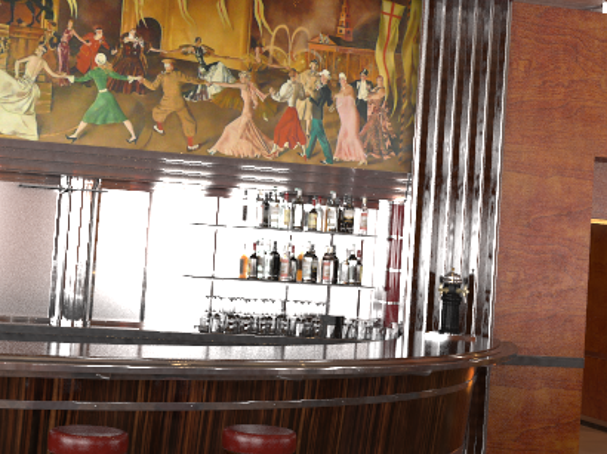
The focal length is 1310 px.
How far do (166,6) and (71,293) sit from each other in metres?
2.14

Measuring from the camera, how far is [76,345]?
6669 millimetres

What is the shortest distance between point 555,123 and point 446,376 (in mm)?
2676

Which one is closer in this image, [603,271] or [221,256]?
[221,256]

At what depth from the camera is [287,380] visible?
6.83m

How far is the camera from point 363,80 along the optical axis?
973 centimetres

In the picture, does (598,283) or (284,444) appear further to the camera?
(598,283)

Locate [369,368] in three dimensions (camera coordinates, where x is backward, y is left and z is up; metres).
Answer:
(-6.86, -0.34, -0.74)

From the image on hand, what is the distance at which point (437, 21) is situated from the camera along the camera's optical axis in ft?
32.0

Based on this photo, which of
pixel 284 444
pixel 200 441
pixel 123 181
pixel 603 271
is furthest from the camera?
pixel 603 271

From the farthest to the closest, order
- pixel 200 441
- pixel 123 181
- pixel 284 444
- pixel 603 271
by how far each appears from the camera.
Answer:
pixel 603 271 > pixel 123 181 > pixel 200 441 > pixel 284 444

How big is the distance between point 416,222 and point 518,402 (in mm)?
1534

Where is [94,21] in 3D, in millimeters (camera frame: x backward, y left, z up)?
(-9162, 1470, 1445)

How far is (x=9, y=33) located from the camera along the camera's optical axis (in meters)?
9.00

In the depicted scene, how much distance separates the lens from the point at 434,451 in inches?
318

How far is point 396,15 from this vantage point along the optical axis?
9800 mm

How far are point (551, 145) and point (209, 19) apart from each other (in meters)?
2.73

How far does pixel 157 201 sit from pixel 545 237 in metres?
2.90

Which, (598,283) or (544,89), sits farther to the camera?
(598,283)

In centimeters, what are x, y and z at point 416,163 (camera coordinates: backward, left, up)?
(-973, -84, 47)

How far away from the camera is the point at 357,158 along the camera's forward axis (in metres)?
9.72

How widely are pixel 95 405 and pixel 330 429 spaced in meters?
1.42

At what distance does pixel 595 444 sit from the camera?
12.1 metres
